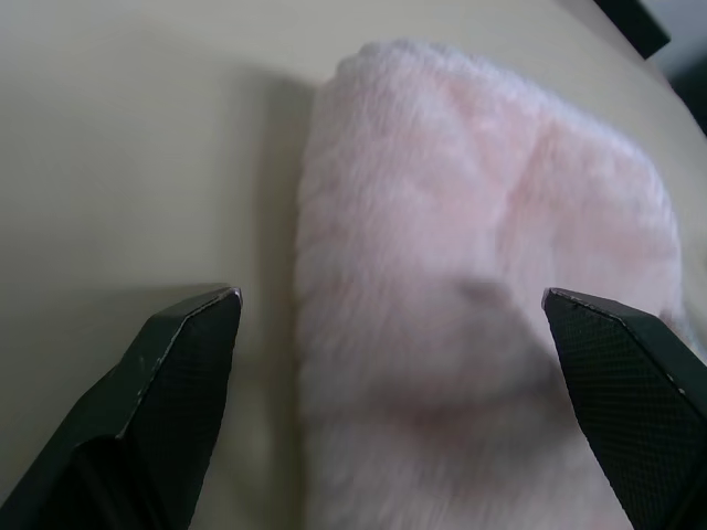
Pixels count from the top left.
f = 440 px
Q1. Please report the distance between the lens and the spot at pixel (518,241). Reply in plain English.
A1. Roughly 122 millimetres.

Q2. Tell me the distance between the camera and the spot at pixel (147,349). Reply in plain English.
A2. The spot at pixel (147,349) sits about 67 millimetres away.

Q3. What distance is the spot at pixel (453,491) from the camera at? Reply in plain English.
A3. The spot at pixel (453,491) sits about 80 millimetres away.

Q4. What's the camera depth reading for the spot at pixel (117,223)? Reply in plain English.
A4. Approximately 91 millimetres.

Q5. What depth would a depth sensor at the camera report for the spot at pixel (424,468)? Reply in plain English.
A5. Looks like 79 millimetres.

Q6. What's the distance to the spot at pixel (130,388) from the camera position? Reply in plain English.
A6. Approximately 61 millimetres.

